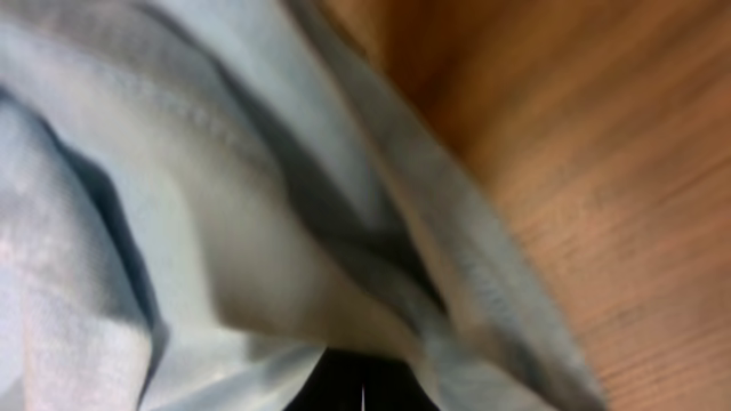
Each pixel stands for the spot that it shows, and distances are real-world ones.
[INFO] Distance (pixel column 658, row 211, pixel column 584, row 295): 2.4 centimetres.
[INFO] lens-to-pixel column 658, row 211 distance: 7.3 centimetres.
[INFO] pixel column 340, row 343 depth estimate: 7.8 centimetres.
[INFO] true distance pixel column 254, row 314 to pixel column 486, row 252: 5.8 centimetres.
[INFO] depth to pixel column 254, row 314: 9.3 centimetres.
[INFO] distance from camera to pixel column 523, row 56: 6.3 centimetres.
[INFO] estimated depth of pixel column 564, row 351: 9.2 centimetres.
[INFO] distance camera to pixel column 584, row 295: 8.4 centimetres.
